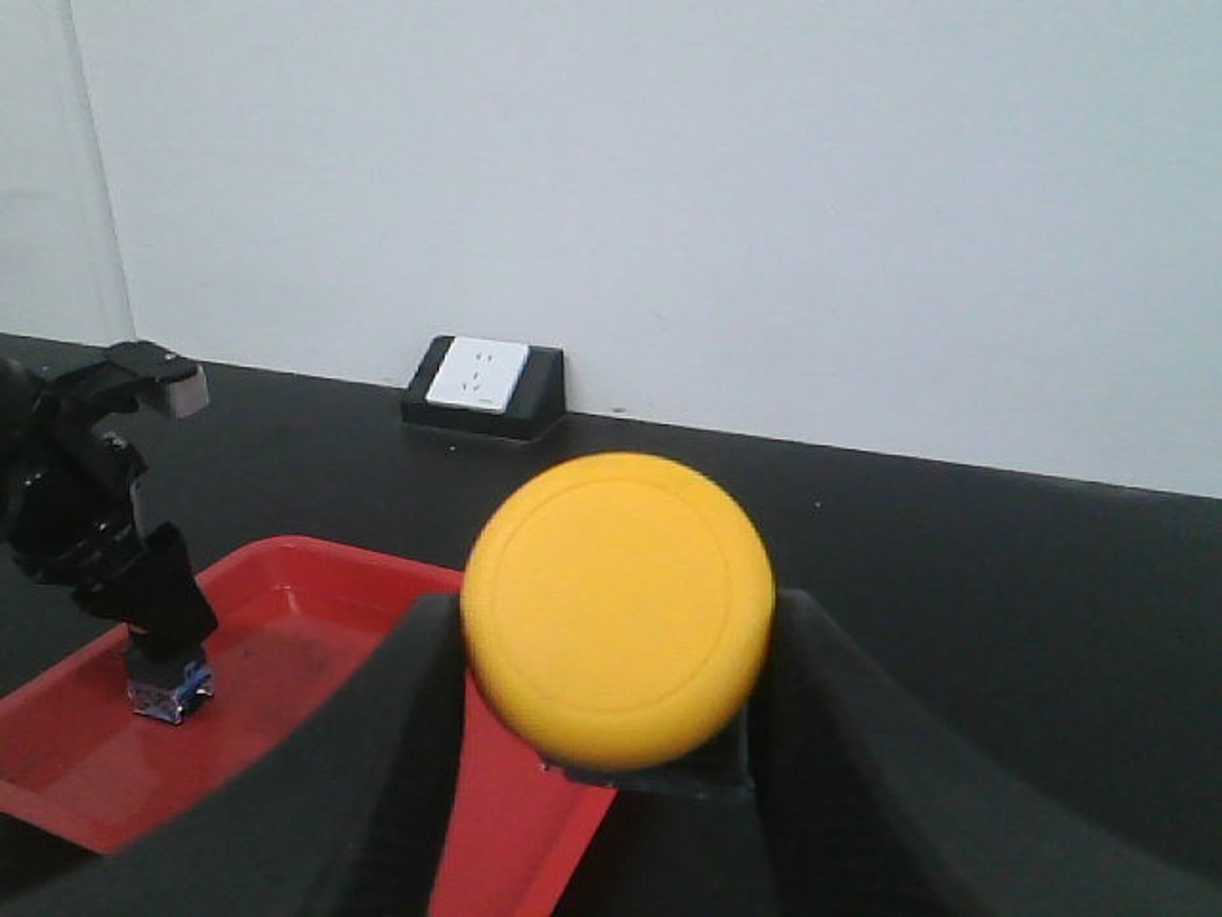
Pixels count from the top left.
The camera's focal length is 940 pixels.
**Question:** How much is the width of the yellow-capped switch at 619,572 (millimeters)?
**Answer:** 37 mm

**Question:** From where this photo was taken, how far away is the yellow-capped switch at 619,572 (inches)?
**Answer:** 4.3 in

